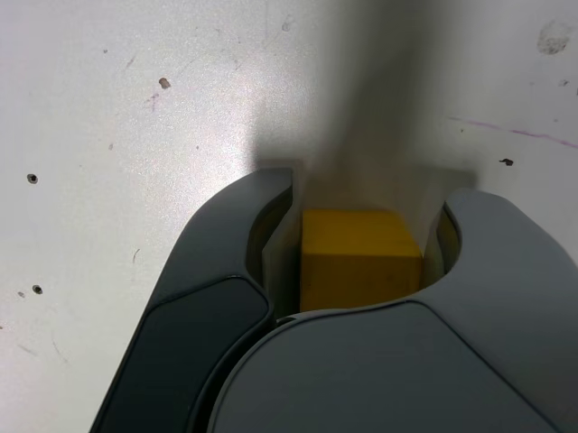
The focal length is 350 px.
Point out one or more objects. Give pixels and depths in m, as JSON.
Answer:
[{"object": "white table", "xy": [135, 134], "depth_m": 0.143}, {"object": "small solid yellow cube", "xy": [359, 257], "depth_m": 0.114}]

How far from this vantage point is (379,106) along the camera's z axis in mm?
134

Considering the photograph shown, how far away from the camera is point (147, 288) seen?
170 mm

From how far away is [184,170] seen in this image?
147 millimetres

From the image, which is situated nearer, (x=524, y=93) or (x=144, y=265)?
(x=524, y=93)

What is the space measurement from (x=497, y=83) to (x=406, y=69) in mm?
34

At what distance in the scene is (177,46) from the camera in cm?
12.9

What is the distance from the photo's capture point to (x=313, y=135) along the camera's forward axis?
13.9cm

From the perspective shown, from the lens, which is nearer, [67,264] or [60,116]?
[60,116]

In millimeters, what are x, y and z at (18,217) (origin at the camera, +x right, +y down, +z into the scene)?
(-122, 0, 159)

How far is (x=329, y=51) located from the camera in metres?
0.128

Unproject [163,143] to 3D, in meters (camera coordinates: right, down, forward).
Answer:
(-0.050, -0.030, 0.143)

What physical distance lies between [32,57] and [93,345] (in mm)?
140

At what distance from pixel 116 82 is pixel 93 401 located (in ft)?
0.581

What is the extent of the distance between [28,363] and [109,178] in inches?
4.93

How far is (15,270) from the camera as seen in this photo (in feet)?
0.557

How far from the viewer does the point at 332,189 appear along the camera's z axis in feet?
0.483
